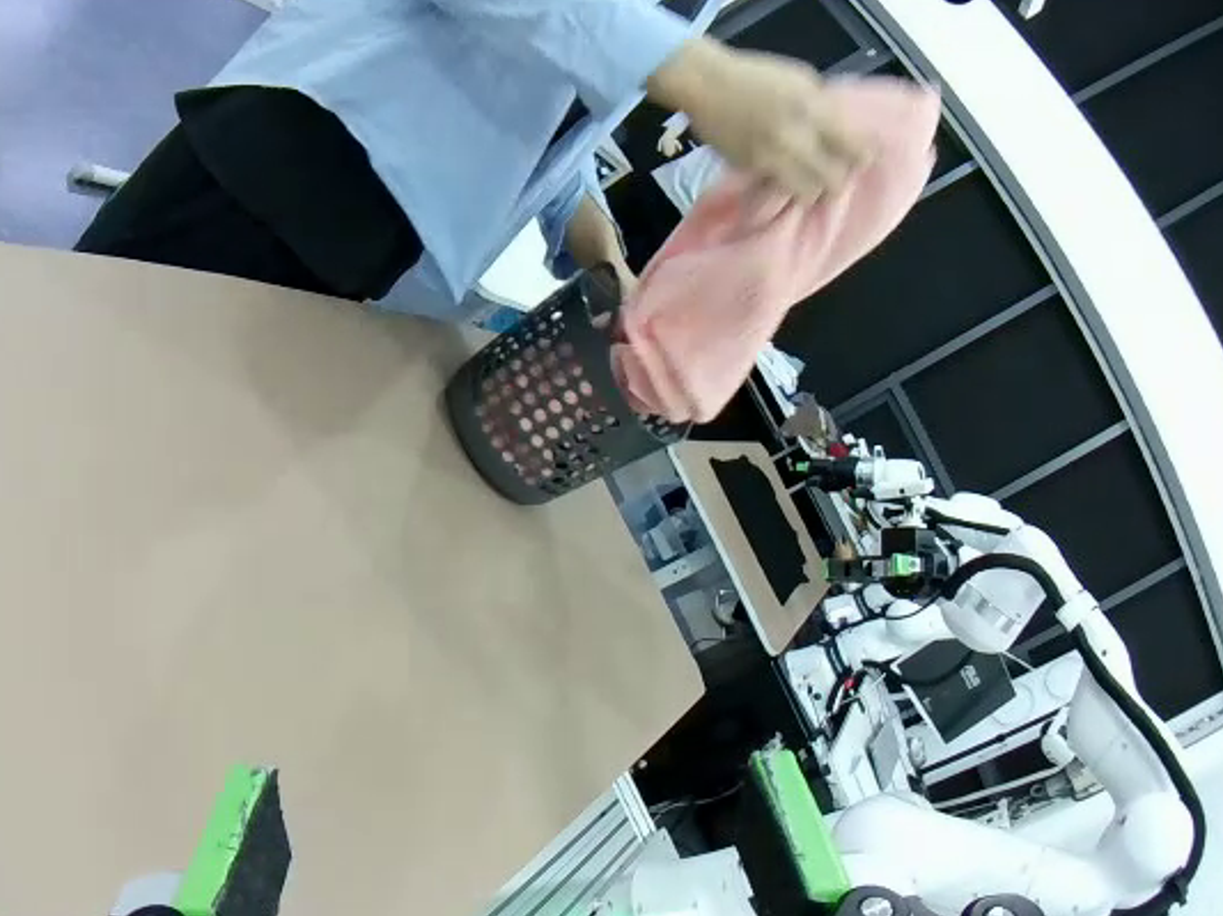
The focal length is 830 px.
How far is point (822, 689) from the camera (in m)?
2.041
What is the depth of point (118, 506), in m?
0.510
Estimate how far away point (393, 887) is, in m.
0.553
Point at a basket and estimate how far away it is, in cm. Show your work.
Position in the image: (542, 414)
Endpoints: (520, 324), (596, 479)
Size in pixels = √((596 − 520)² + (479 − 324)²) = 173 px
Actual size ≈ 18.5 cm
Depth = focal length × actual size / size in pixels = 830 × 18.5 / 173 = 88.8 cm
